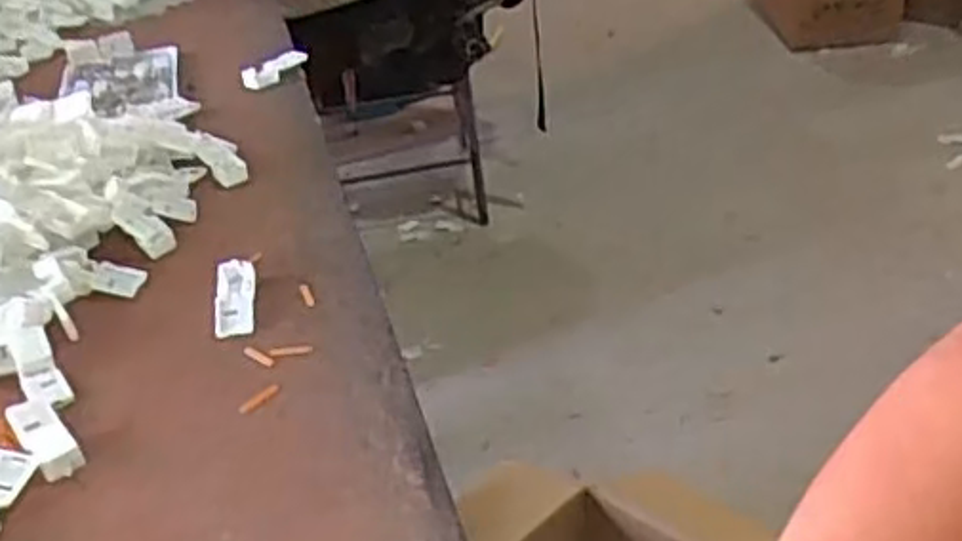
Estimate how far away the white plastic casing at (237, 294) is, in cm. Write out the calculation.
Opposite edges: (234, 259), (234, 336)
True size ≈ 4.4 cm
Size in the image = 336 - 259 = 77 px
Focal length ≈ 1080 px
Distance from the camera = focal length * true size / size in the image = 1080 * 4.4 / 77 = 61.7 cm
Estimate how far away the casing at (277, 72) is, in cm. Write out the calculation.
Opposite edges: (242, 84), (307, 57)
True size ≈ 5.9 cm
Size in the image = sqrt((307 - 242)^2 + (84 - 57)^2) = 70 px
Distance from the camera = focal length * true size / size in the image = 1080 * 5.9 / 70 = 91.0 cm
